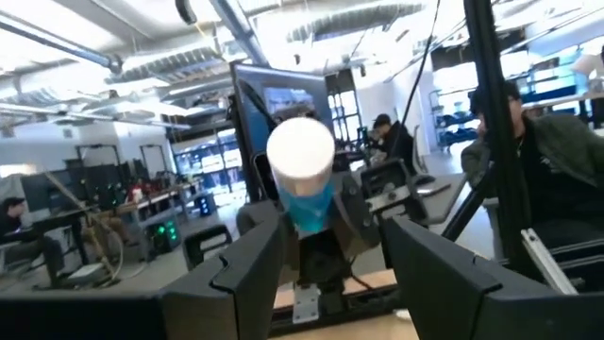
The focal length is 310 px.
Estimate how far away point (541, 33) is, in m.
4.73
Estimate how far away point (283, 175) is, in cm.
10.3
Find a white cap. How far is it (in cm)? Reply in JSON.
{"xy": [300, 145], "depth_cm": 10.4}
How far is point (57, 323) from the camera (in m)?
0.04
